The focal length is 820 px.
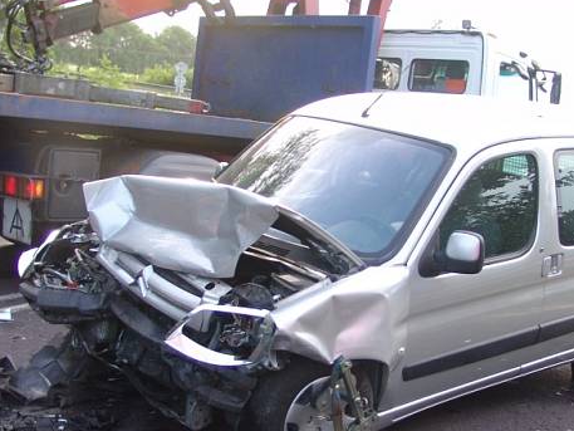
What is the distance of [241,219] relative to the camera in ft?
12.6

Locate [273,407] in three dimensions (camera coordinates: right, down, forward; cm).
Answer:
(-6, 86, 363)

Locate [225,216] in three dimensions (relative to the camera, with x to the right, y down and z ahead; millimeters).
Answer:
(-284, 7, 3856)

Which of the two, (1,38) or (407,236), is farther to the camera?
(1,38)

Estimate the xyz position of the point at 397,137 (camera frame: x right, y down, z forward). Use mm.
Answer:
(630, -442, 4680)

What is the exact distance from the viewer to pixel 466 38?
971 centimetres

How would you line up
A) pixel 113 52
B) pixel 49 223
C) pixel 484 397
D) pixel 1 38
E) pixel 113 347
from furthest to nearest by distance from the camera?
1. pixel 113 52
2. pixel 1 38
3. pixel 49 223
4. pixel 484 397
5. pixel 113 347

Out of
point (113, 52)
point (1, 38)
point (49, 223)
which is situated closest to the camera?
point (49, 223)

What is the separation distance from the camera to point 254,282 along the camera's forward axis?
3901mm

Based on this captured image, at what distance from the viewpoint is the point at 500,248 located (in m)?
4.58

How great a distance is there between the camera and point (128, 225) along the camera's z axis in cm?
400

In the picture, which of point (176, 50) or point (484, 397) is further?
point (176, 50)

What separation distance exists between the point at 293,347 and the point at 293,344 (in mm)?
12

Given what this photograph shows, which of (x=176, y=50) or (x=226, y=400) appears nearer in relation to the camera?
(x=226, y=400)

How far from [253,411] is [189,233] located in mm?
889

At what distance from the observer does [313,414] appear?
379cm

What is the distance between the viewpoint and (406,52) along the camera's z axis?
10.2 metres

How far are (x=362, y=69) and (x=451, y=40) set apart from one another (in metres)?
1.85

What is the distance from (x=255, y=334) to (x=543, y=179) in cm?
231

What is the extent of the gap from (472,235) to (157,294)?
1535mm

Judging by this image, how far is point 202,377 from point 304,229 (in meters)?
0.88

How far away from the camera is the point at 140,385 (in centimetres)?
392

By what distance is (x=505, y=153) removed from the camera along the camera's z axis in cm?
465
